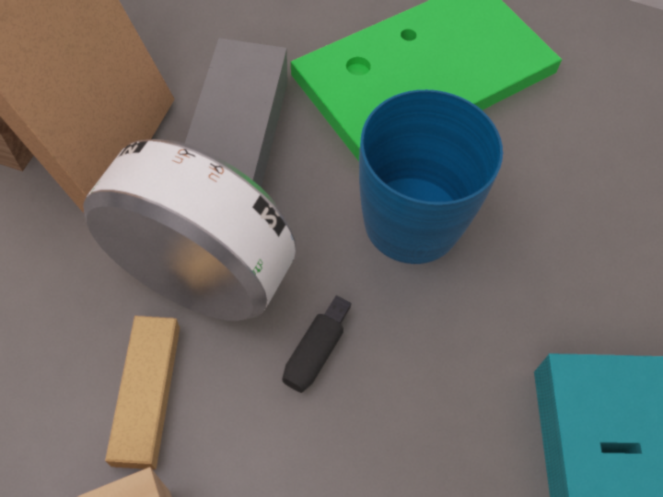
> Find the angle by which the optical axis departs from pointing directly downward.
Approx. 29 deg.
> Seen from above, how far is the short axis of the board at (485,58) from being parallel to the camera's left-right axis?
Approx. 54 deg.
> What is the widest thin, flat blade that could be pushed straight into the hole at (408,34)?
Approx. 0.9 cm.
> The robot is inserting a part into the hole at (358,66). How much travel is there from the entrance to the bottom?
Approx. 0.6 cm.
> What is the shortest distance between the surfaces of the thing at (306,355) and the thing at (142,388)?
Approx. 4.8 cm.
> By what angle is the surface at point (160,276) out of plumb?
Approx. 0 deg.
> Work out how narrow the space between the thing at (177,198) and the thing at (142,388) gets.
Approx. 0.9 cm.
